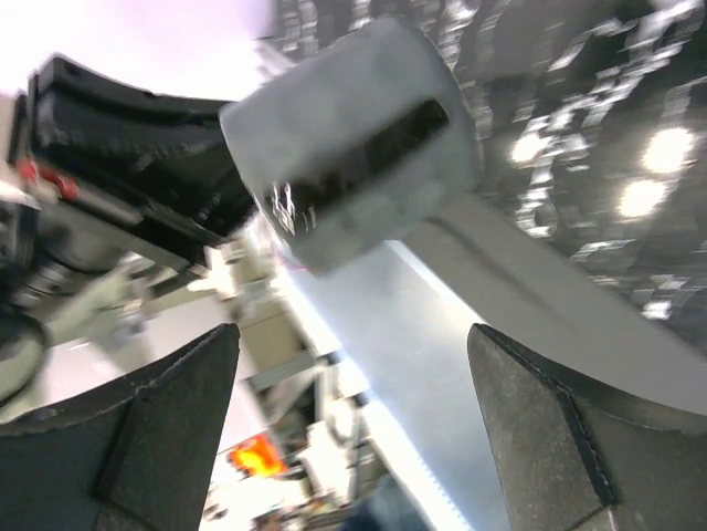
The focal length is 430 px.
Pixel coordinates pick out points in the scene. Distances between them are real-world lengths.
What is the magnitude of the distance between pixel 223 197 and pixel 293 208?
0.072 metres

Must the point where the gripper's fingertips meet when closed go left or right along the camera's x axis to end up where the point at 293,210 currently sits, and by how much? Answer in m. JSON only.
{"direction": "left", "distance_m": 0.022}

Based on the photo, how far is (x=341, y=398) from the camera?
83.7cm

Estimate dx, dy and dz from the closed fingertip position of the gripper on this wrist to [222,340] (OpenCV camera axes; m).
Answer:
(-0.039, 0.002, -0.020)

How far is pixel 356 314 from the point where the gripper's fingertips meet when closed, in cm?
57.9

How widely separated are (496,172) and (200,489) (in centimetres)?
33.2

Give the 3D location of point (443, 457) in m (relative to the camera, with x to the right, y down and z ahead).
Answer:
(0.122, 0.267, 0.614)

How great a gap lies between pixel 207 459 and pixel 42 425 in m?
0.063

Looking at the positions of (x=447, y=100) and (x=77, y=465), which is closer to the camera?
(x=77, y=465)

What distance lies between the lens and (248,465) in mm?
2509

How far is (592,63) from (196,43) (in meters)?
0.598

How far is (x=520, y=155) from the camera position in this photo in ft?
1.117

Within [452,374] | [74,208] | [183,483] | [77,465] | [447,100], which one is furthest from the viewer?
[452,374]

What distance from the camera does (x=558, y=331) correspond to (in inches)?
14.15

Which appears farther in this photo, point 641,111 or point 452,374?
point 452,374

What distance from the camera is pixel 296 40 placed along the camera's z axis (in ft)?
1.965

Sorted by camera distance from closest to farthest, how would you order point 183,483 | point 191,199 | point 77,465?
point 77,465, point 183,483, point 191,199

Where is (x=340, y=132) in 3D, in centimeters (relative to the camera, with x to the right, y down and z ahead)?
(-0.6, -5.0, 15.8)

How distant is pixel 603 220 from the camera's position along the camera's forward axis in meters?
0.298

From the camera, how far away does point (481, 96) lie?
35.6 centimetres

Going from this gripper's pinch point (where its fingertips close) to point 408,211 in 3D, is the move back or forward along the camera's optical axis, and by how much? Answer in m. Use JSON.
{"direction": "forward", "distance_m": 0.023}

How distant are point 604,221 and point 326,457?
91.6cm

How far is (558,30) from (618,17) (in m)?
0.039

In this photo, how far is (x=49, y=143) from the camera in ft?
0.530

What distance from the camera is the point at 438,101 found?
156 millimetres

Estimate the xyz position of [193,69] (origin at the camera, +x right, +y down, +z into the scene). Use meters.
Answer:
(-0.261, -0.319, 0.682)

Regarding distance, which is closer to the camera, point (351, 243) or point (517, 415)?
point (517, 415)
